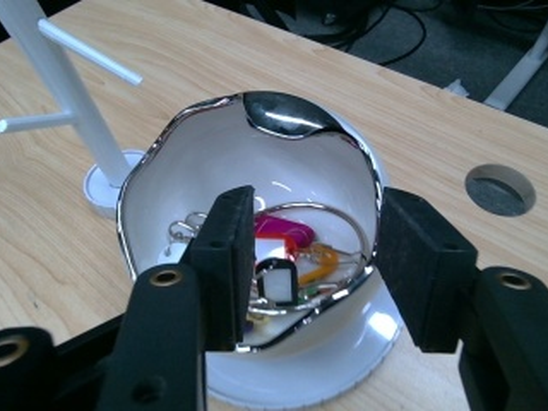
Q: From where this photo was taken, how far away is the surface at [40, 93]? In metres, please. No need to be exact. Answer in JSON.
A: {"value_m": 0.39}
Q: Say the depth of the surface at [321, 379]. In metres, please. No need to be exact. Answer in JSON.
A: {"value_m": 0.20}
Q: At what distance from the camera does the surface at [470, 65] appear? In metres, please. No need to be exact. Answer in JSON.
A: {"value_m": 1.33}
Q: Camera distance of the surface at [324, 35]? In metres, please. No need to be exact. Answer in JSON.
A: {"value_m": 1.49}
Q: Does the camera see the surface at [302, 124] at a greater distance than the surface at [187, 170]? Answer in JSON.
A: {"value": false}
